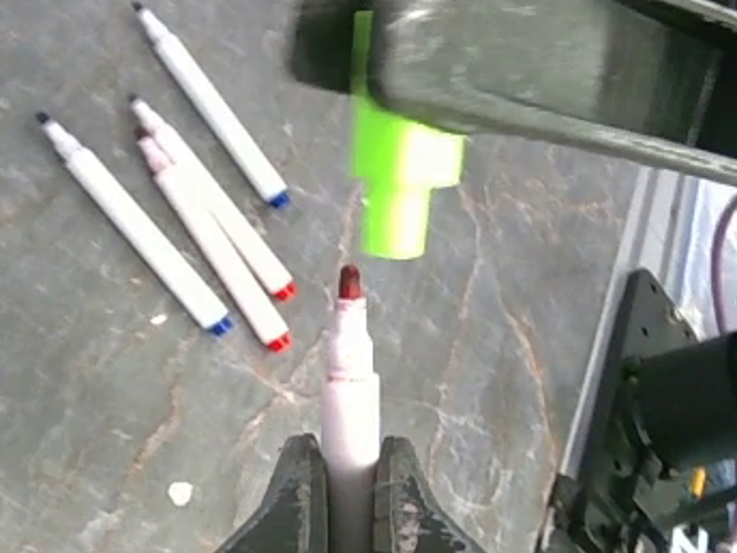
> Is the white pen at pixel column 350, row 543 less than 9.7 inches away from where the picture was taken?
Yes.
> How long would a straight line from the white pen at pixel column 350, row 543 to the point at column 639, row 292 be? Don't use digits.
Sixteen inches.
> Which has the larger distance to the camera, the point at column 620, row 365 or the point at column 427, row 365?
The point at column 620, row 365.
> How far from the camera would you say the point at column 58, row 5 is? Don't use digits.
Eleven inches.
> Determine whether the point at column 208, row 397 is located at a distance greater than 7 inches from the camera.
Yes.
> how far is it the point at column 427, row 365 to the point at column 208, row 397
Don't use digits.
Four inches.
